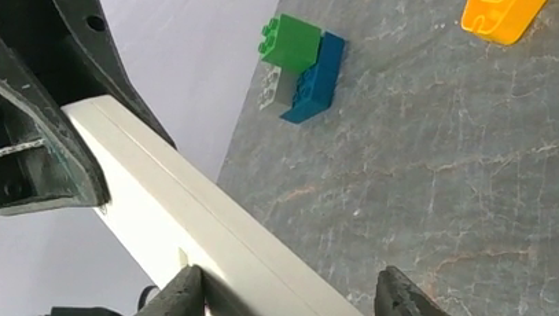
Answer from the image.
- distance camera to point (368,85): 446 millimetres.
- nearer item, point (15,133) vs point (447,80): Point (15,133).
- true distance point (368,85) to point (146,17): 416 millimetres.
